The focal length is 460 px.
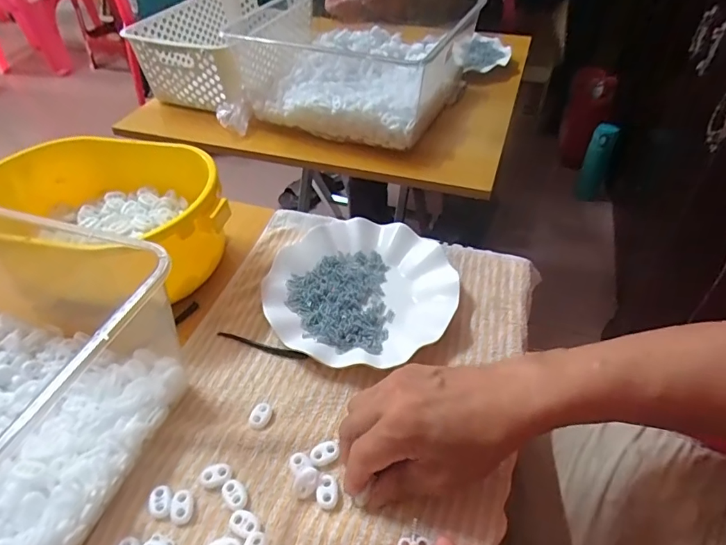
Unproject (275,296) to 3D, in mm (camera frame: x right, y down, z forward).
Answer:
(-83, 23, 442)

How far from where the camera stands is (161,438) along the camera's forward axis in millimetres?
362

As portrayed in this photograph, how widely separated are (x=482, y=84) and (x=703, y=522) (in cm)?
69.9

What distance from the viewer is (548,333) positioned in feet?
3.603

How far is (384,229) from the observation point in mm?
511

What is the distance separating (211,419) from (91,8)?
262.5 centimetres

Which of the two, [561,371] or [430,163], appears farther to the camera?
[430,163]

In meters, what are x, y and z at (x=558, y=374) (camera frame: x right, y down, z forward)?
(0.128, 0.066, 0.304)

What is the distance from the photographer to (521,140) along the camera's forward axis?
1.594 m

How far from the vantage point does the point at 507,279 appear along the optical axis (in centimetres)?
47.8

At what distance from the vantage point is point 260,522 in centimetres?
31.9

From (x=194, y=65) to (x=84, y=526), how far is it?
621 millimetres

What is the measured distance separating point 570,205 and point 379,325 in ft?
4.001

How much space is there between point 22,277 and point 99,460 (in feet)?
0.791

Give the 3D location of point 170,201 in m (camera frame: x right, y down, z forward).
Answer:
(-0.207, -0.077, 0.500)

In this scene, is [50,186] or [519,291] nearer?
[519,291]

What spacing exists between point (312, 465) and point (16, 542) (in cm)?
18.7

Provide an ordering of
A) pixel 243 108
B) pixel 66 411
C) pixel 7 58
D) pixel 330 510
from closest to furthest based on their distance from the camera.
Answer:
pixel 330 510, pixel 66 411, pixel 243 108, pixel 7 58

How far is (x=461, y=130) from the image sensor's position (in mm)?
727

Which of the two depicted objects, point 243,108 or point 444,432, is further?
point 243,108

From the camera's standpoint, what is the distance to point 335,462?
0.345m

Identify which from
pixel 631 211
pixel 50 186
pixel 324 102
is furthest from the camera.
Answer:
pixel 631 211

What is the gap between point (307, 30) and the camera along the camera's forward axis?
836mm
